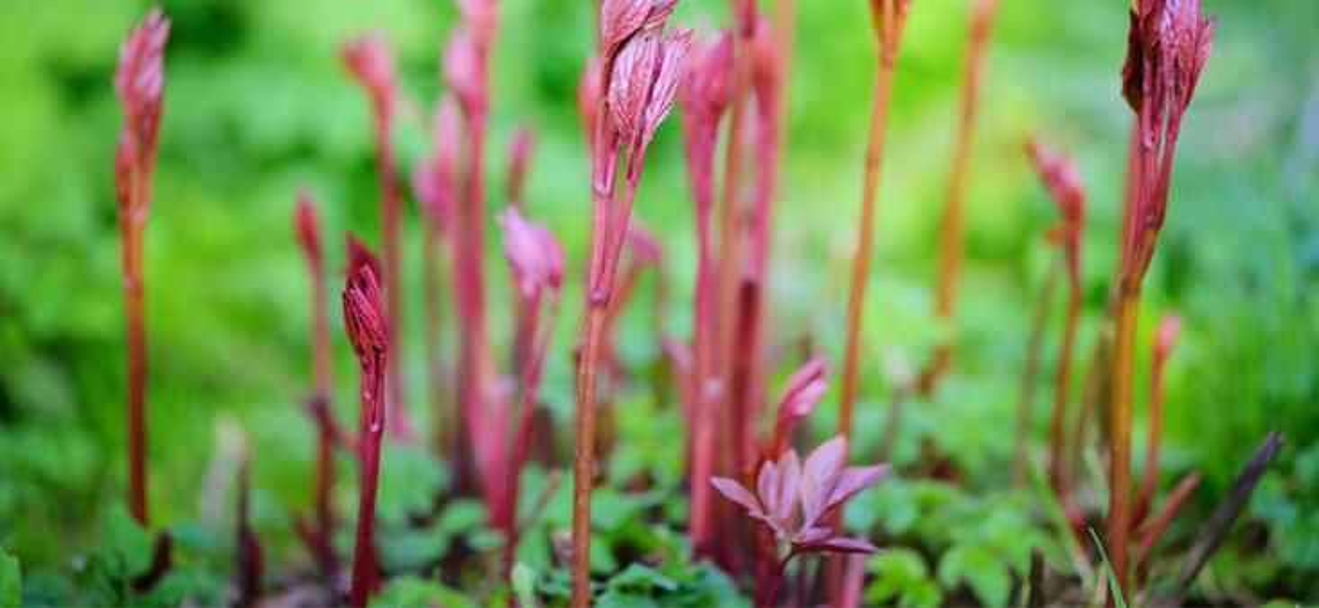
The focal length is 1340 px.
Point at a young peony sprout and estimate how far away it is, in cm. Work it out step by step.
Location: (385, 107)
Opposite edges: (371, 31), (403, 434)
Size in pixels = sqrt((403 - 371)^2 + (434 - 31)^2) = 404 px
True size ≈ 26.3 cm
Depth = focal length * true size / size in pixels = 1340 * 26.3 / 404 = 87.2 cm
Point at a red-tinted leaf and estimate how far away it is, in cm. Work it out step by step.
Location: (666, 81)
Opposite edges: (646, 141), (682, 31)
Size in pixels = sqrt((682 - 646)^2 + (141 - 31)^2) = 116 px
True size ≈ 4.8 cm
Depth = focal length * true size / size in pixels = 1340 * 4.8 / 116 = 55.4 cm
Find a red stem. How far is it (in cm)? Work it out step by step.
Location: (526, 432)
Opposite edges: (504, 576), (555, 292)
Size in pixels = sqrt((555 - 504)^2 + (576 - 292)^2) = 289 px
True size ≈ 14.8 cm
Depth = focal length * true size / size in pixels = 1340 * 14.8 / 289 = 68.6 cm
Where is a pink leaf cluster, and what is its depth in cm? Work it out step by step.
Location: (807, 495)
Opposite edges: (726, 497), (888, 472)
Size in pixels = sqrt((888 - 726)^2 + (497 - 472)^2) = 164 px
True size ≈ 7.6 cm
Depth = focal length * true size / size in pixels = 1340 * 7.6 / 164 = 62.1 cm
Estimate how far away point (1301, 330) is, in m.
0.874
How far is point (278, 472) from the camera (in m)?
1.176
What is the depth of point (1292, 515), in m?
0.769
